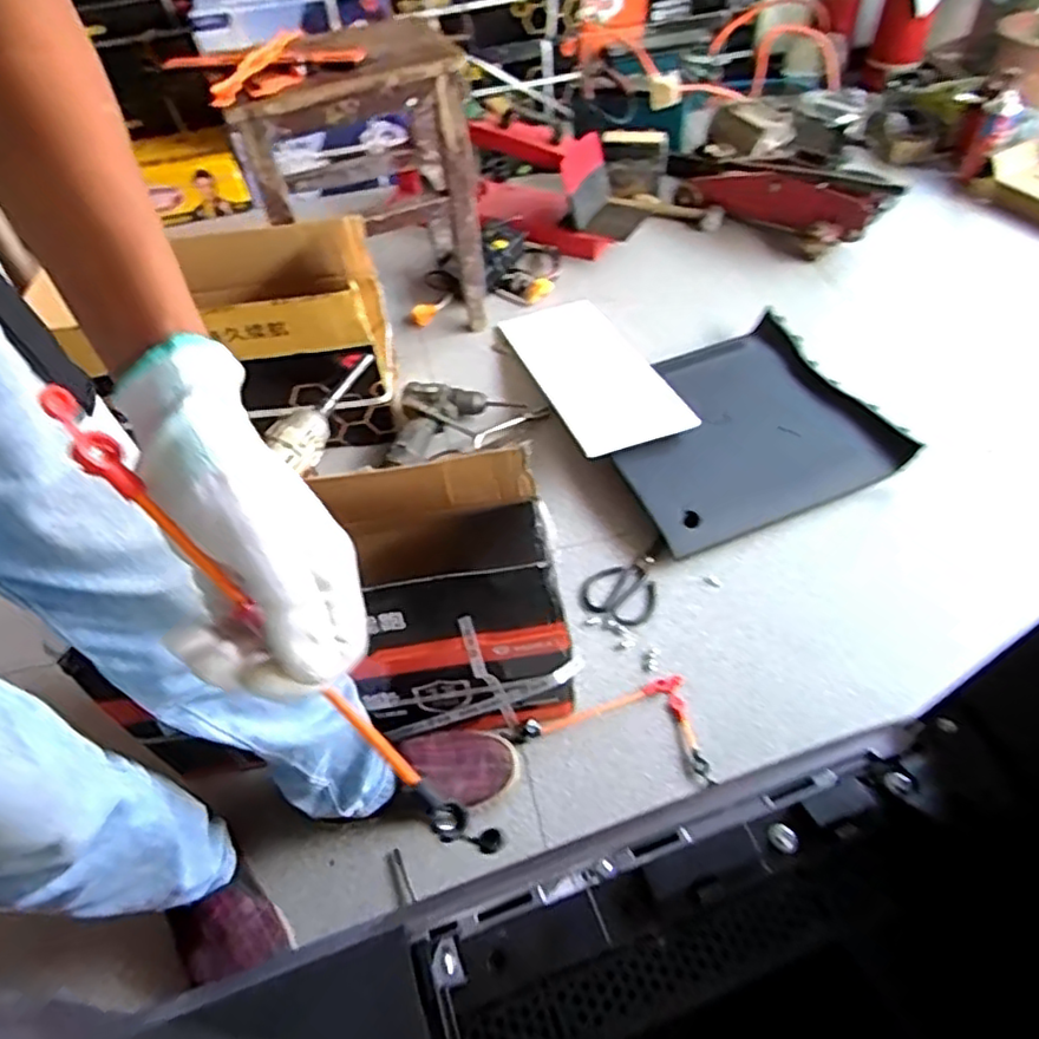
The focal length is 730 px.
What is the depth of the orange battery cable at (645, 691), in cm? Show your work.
Edges: (517, 733), (716, 781)
Actual size ≈ 25.0 cm
Size in the image = sqrt((716 - 517)^2 + (781 - 733)^2) = 205 px
Distance = focal length * actual size / size in the image = 730 * 25.0 / 205 = 89.0 cm
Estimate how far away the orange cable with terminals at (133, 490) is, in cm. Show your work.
Edges: (40, 397), (487, 853)
Actual size ≈ 25.6 cm
Size in the image = sqrt((487 - 40)^2 + (853 - 397)^2) = 639 px
Distance = focal length * actual size / size in the image = 730 * 25.6 / 639 = 29.2 cm
